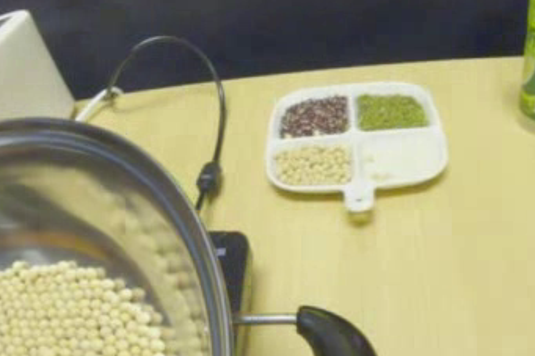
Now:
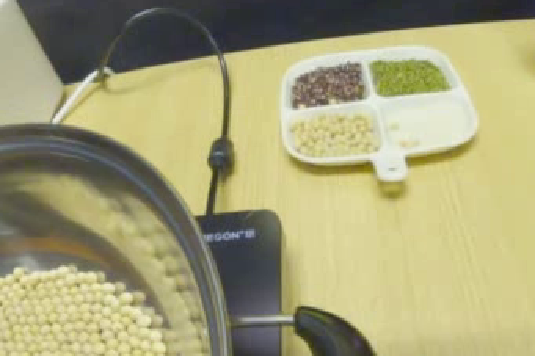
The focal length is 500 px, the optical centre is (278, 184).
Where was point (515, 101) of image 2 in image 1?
[490, 138]
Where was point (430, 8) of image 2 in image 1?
[426, 41]
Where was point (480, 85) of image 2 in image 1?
[457, 122]
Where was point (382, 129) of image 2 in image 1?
[357, 161]
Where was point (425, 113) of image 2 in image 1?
[401, 148]
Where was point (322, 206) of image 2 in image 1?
[294, 231]
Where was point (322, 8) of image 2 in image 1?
[321, 38]
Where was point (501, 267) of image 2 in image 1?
[450, 295]
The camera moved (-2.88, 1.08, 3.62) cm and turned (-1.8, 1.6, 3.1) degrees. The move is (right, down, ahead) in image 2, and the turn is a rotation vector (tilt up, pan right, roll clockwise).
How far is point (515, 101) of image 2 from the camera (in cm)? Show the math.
Same point in image 1: (490, 138)
Lens distortion: too large to triangulate
Depth ≈ 41.6 cm
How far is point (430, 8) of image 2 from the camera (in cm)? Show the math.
Same point in image 1: (426, 41)
Lens distortion: too large to triangulate
Depth ≈ 61.4 cm
